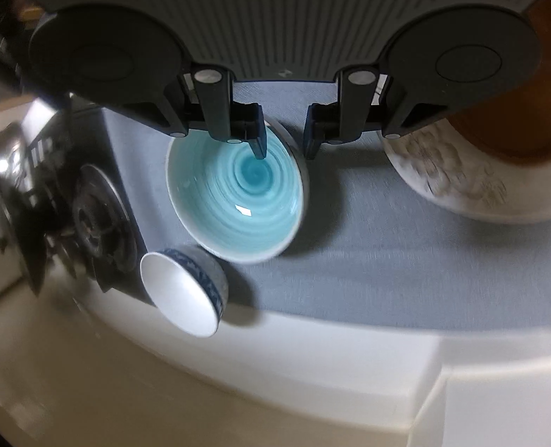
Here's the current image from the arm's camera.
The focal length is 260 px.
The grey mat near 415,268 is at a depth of 19.0 cm.
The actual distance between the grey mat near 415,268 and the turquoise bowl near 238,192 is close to 15.9 cm.
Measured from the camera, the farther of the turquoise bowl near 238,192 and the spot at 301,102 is the turquoise bowl near 238,192.
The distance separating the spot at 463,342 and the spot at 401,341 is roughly 7.0 cm.
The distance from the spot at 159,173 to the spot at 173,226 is 6.5 cm.
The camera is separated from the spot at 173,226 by 29.7 cm.
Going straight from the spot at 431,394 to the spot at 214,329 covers 24.2 cm.
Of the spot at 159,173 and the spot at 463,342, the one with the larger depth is the spot at 159,173.
